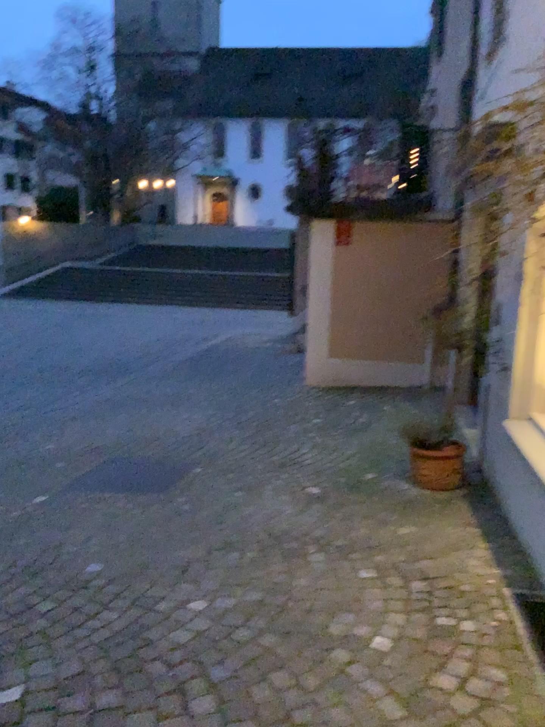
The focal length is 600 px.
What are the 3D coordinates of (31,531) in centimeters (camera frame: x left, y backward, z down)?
(143, -360, 105)

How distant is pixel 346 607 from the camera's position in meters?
2.58

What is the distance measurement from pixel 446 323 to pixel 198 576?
2.27 meters

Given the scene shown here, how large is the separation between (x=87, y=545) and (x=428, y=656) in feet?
6.46

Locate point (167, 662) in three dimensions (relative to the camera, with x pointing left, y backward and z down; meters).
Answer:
(0.39, -2.26, 1.15)

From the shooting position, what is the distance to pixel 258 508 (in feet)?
12.6

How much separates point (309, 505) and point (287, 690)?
5.89 ft

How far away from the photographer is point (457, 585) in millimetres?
2752

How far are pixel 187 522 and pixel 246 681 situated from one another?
1588 millimetres

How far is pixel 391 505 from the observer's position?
151 inches

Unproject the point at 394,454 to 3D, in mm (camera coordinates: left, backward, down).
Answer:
(-979, -4789, 786)

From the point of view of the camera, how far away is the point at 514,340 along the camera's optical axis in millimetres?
3455

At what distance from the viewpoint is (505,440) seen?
11.1ft

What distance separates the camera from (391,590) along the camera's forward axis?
2723 millimetres

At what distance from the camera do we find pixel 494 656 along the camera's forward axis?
2.22 metres

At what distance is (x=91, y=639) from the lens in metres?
2.42

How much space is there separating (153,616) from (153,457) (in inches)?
94.1

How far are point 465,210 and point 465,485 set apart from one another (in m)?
1.90
